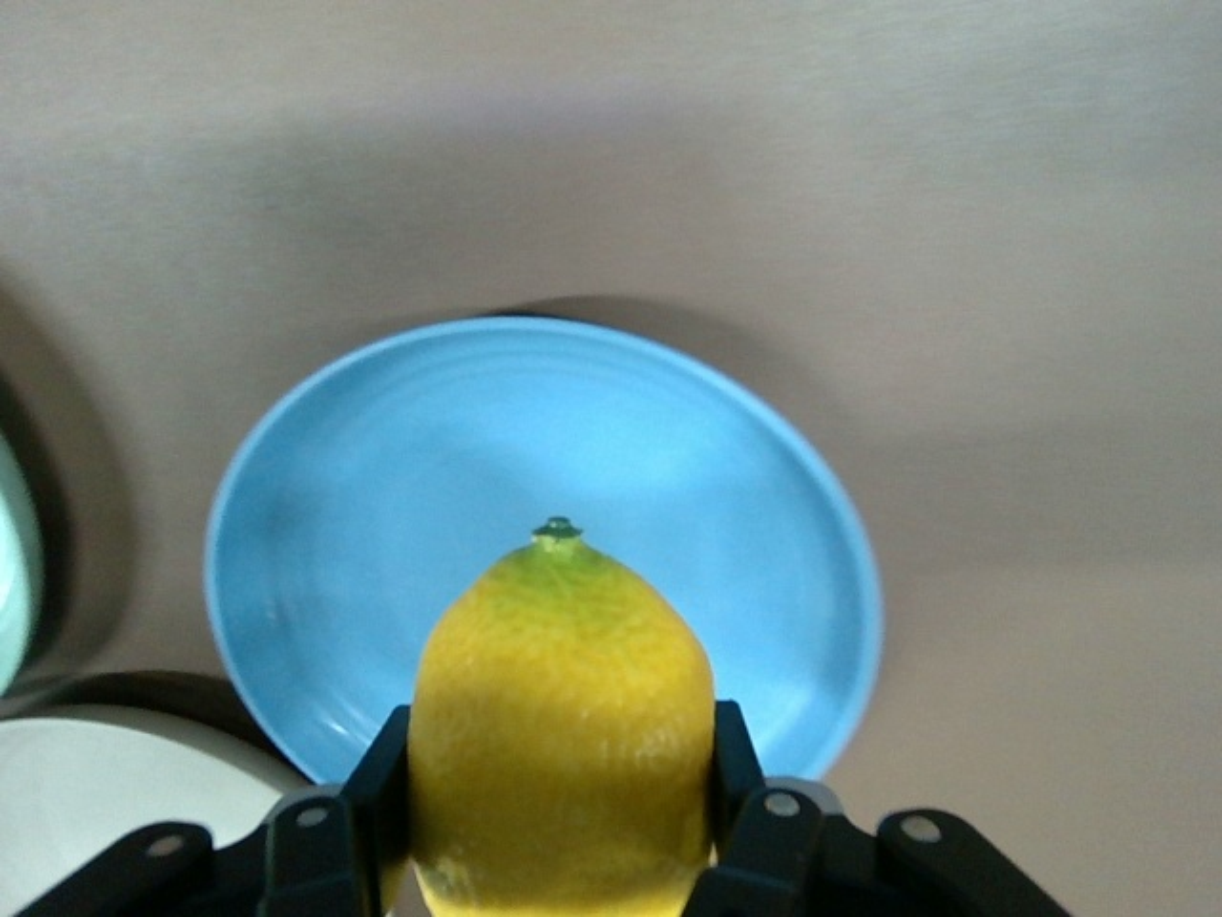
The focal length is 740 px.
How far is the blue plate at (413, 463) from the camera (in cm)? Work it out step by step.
True span ≈ 19.1 cm
Opposite edges: (206, 550), (867, 545)
Span in the image = √((867 − 206)² + (550 − 545)²) = 661 px
Distance = focal length × true span / span in the image = 740 × 19.1 / 661 = 21.4 cm
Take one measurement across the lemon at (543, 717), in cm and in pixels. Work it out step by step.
True span ≈ 5.6 cm
Opposite edges: (411, 717), (713, 717)
Span in the image = 713 − 411 = 302 px
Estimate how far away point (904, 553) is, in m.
0.228
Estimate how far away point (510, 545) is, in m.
0.227
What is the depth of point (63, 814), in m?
0.290
